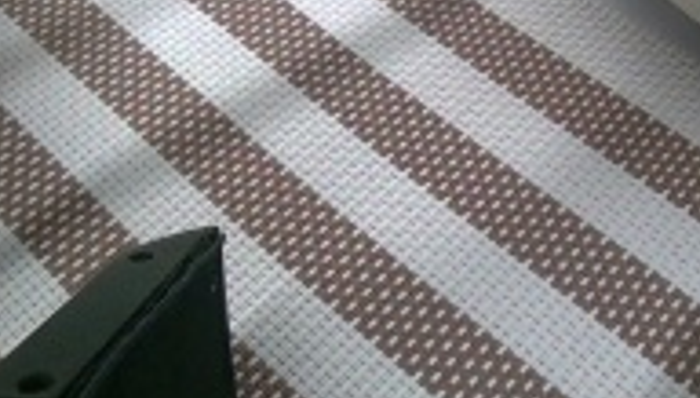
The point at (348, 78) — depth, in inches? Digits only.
5.1

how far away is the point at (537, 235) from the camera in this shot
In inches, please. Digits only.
4.4

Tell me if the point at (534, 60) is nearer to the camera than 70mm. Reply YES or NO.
NO

